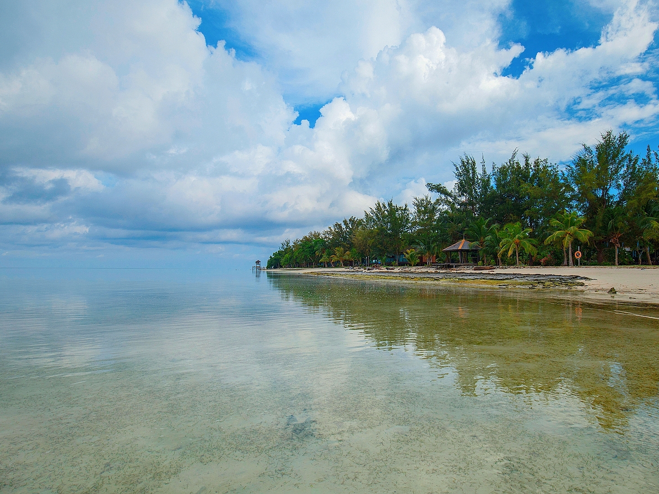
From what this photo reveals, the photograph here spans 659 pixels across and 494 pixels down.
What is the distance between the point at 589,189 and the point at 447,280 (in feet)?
69.4

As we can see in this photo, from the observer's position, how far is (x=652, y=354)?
239 inches

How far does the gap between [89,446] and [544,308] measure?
14.1 meters

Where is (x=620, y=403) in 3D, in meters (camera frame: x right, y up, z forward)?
(3.23, -1.74, 4.01)

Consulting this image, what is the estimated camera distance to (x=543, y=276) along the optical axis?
27326 millimetres

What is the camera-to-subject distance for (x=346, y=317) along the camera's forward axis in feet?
41.4

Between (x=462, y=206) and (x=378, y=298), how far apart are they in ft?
150

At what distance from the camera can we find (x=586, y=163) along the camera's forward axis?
44.2 meters

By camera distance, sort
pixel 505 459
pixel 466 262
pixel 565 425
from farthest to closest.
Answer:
1. pixel 466 262
2. pixel 565 425
3. pixel 505 459

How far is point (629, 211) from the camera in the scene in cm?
3794

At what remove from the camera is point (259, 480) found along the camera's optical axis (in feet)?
9.51

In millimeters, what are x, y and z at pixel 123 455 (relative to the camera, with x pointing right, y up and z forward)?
(-1740, -1776, 3415)

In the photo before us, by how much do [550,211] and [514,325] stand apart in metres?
42.7

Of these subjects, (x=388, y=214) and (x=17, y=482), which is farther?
(x=388, y=214)

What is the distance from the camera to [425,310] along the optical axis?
13956 mm

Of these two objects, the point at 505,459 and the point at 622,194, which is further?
the point at 622,194

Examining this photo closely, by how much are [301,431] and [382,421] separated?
0.82m

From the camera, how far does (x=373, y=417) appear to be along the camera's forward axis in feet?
13.1

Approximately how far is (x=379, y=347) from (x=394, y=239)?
6431 cm

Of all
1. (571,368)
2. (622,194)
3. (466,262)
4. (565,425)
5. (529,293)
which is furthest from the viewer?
(466,262)

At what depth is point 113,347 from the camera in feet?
28.0

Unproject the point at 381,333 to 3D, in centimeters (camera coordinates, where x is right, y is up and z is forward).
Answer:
(129, -211, 930)

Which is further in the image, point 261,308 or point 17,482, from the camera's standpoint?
point 261,308
